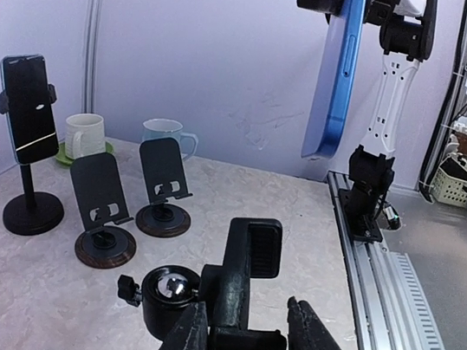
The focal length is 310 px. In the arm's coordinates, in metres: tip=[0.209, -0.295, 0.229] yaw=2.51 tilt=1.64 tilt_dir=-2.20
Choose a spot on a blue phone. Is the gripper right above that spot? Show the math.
Blue phone: at (334, 84)
Going straight down, the gripper lands at: (247, 316)
Error right in the image ≈ 0.027 m
Error up in the image ≈ 0.052 m
Image right, in the arm's axes = (cos(yaw), sin(yaw)) = (cos(2.51), sin(2.51)) = (-0.807, 0.590)
Image up, in the arm's axes = (-sin(yaw), cos(yaw)) = (-0.590, -0.807)
Move = error right × image right + error up × image up = 0.027 × (-0.807, 0.590) + 0.052 × (-0.590, -0.807) = (-0.052, -0.026) m
New position = tip + move = (0.209, -0.295) + (-0.052, -0.026) = (0.157, -0.321) m
Length of the move = √((-0.052)² + (-0.026)²) = 0.058 m
Lined up (within 0.02 m)? 0.058 ≥ 0.02, so no
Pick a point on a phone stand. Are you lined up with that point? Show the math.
Phone stand: at (159, 218)
Going straight down, the gripper lands at: (247, 316)
Error right in the image ≈ -0.112 m
Error up in the image ≈ 0.352 m
Image right, in the arm's axes = (cos(yaw), sin(yaw)) = (cos(2.51), sin(2.51)) = (-0.807, 0.590)
Image up, in the arm's axes = (-sin(yaw), cos(yaw)) = (-0.590, -0.807)
Move = error right × image right + error up × image up = -0.112 × (-0.807, 0.590) + 0.352 × (-0.590, -0.807) = (-0.117, -0.350) m
New position = tip + move = (0.209, -0.295) + (-0.117, -0.350) = (0.092, -0.645) m
Length of the move = √((-0.117)² + (-0.350)²) = 0.369 m
Lined up (within 0.02 m)? 0.369 ≥ 0.02, so no
